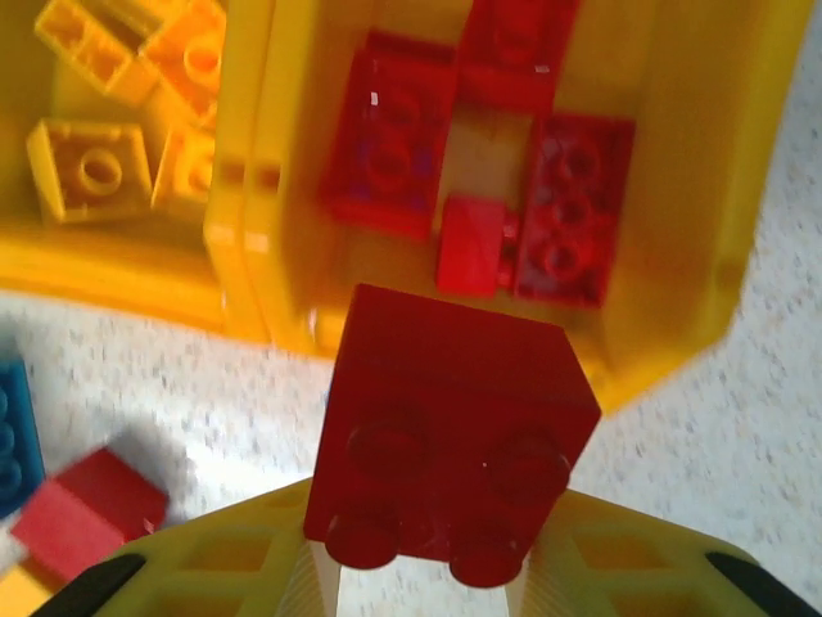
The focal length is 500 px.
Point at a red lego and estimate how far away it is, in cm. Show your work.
Position in the image: (464, 411)
Endpoints: (325, 418), (570, 472)
Size in pixels = sqrt((570 - 325)**2 + (472 - 418)**2) = 251 px
True size ~ 3.0 cm
Distance from the camera = focal length * true size / size in pixels = 500 * 3.0 / 251 = 6.0 cm
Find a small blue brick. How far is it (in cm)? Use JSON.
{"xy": [21, 459], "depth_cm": 21.6}
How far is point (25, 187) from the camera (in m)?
0.189
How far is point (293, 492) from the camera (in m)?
0.082
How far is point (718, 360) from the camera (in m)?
0.200
